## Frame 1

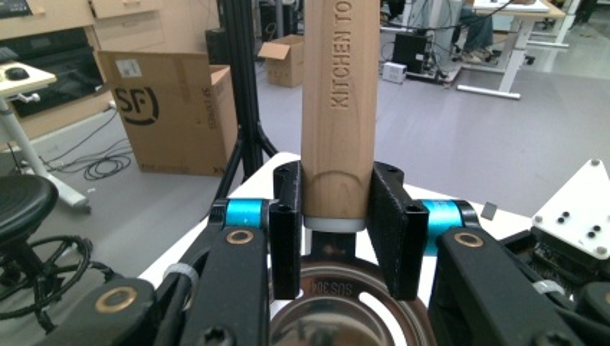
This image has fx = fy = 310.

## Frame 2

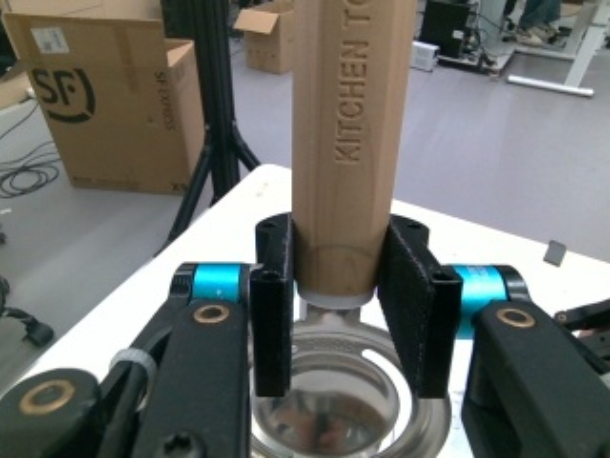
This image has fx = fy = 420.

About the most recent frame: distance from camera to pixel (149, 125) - 1.5 m
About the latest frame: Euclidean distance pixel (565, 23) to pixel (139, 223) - 4.0 m
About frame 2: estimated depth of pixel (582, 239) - 1.6 m
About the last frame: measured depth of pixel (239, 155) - 1.5 m
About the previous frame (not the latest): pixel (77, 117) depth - 2.3 m
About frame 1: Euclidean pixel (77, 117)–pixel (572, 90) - 4.3 m
